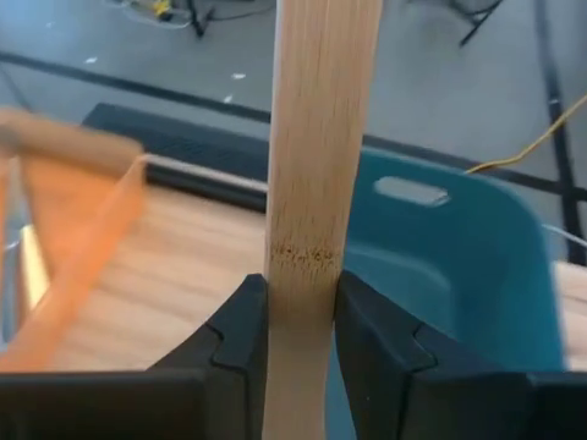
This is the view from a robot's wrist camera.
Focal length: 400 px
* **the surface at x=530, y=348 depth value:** 27.2 cm
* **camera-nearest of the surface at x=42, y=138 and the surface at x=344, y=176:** the surface at x=344, y=176
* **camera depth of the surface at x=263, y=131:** 169.5 cm
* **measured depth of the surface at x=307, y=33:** 8.1 cm
